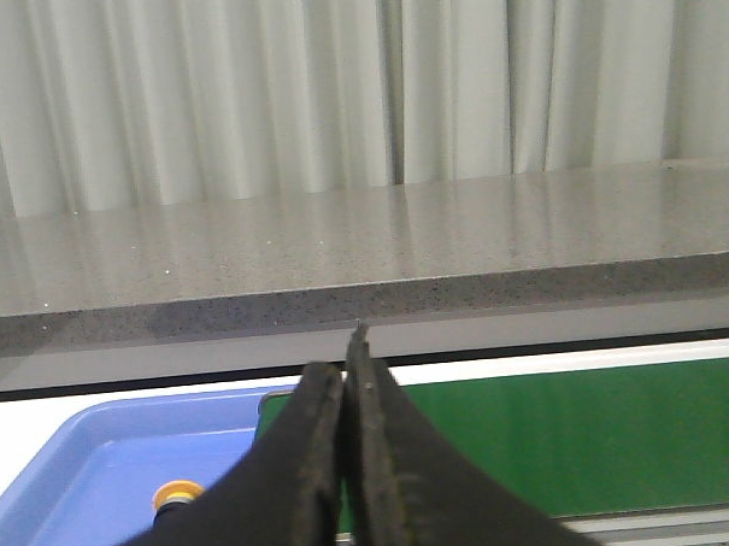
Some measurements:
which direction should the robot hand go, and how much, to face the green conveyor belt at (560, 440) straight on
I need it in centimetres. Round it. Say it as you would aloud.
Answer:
Right: thirteen centimetres, down: fifteen centimetres.
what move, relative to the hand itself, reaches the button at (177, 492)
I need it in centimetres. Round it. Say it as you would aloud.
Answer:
Left: eleven centimetres, down: twenty-two centimetres, forward: twenty-three centimetres.
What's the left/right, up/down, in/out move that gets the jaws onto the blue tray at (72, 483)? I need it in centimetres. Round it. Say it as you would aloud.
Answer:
Left: twenty-one centimetres, down: twenty-six centimetres, forward: twenty-nine centimetres.
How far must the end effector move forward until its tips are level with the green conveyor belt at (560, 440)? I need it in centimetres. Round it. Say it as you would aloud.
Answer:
Twenty centimetres.
